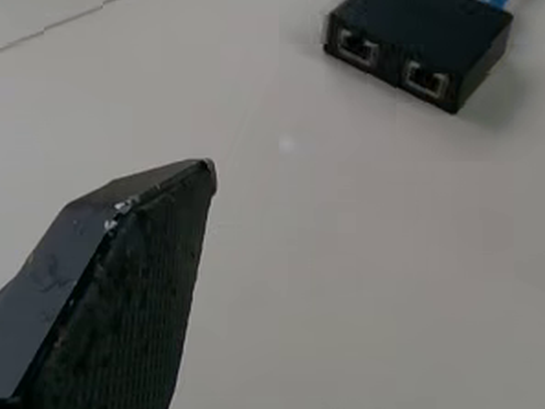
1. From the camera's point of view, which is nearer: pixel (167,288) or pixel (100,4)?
pixel (167,288)
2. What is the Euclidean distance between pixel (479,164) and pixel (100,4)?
about 14.9cm
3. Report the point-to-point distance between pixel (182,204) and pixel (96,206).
about 1.4cm
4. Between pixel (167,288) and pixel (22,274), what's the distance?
about 1.8cm
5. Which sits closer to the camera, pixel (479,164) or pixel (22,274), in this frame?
pixel (22,274)
